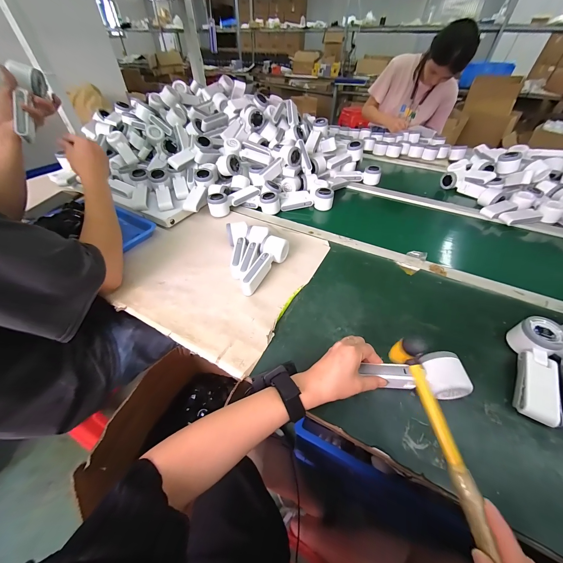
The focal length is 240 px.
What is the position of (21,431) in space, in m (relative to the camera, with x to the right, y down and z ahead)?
(-0.511, 0.295, 0.465)

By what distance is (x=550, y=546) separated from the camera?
10.31 inches

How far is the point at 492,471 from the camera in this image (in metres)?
0.30

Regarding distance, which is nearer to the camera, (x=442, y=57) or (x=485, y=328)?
(x=485, y=328)

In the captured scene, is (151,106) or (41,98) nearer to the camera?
(41,98)

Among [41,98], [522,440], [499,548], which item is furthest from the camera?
[41,98]

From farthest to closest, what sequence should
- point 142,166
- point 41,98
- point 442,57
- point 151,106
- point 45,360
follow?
point 442,57 → point 151,106 → point 142,166 → point 41,98 → point 45,360

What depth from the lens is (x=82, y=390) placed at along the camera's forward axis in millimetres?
533

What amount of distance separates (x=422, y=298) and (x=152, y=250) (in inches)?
26.35

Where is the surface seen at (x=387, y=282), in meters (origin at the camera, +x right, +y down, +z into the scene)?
(0.240, 0.003, 0.535)

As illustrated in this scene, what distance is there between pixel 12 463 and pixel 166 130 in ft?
4.42

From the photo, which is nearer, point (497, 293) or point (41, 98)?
point (497, 293)

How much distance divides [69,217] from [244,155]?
1.833 feet

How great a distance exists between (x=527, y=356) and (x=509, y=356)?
30mm

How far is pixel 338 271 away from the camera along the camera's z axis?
56.4 cm

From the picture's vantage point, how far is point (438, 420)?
0.25m

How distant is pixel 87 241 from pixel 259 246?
1.106 ft

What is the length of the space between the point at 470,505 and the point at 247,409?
0.23 m

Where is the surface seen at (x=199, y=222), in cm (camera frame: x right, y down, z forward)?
(-24.6, -17.8, 71.2)

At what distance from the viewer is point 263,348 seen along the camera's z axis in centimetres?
42.3

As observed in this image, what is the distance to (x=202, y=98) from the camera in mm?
959

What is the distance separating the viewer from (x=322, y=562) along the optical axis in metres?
0.62

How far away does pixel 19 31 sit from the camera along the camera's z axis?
732mm
